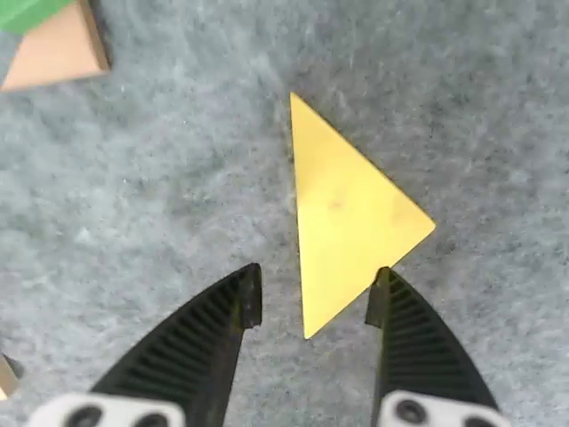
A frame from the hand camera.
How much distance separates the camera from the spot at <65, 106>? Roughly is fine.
~142 mm
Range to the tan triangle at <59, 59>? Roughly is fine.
~127 mm
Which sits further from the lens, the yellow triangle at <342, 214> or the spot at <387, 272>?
The yellow triangle at <342, 214>
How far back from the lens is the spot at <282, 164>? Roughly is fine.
~147 mm
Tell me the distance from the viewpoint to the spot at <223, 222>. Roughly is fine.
~157 mm
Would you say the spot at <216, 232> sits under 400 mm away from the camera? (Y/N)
Y
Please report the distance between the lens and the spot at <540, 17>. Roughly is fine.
~127 mm
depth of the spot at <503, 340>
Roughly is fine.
~173 mm
